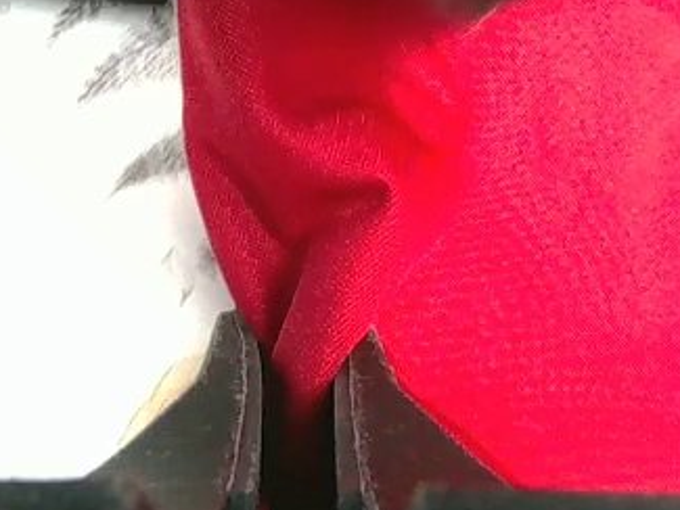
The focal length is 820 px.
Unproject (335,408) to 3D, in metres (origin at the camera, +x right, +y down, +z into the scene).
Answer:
(-0.001, 0.019, 0.102)

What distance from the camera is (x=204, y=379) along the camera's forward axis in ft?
0.366

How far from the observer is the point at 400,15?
0.454 feet

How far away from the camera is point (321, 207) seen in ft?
0.421

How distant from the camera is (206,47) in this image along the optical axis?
0.138m

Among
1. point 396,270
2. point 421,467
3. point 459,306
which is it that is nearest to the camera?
point 421,467

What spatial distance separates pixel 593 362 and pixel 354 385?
6.4cm

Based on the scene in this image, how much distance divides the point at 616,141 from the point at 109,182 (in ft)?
0.315

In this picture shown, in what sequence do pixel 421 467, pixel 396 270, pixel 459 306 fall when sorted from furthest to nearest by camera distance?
pixel 459 306 → pixel 396 270 → pixel 421 467

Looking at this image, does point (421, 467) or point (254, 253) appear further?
point (254, 253)

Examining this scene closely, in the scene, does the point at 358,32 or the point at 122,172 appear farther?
the point at 122,172

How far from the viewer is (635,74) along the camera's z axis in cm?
15.4

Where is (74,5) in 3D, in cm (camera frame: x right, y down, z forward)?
(-5.1, -4.8, 15.6)

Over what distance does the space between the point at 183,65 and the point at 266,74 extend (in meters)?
0.021

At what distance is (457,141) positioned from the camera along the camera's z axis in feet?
0.477

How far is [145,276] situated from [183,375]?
2.0cm

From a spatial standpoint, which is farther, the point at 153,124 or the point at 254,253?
the point at 153,124

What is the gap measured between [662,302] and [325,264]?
69 mm

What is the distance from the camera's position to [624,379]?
15.4 cm

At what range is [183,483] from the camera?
0.253ft

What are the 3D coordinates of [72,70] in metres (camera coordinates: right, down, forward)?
(-0.052, -0.036, 0.156)

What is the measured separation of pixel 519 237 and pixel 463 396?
0.101 feet

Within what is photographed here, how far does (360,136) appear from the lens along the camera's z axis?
130 millimetres
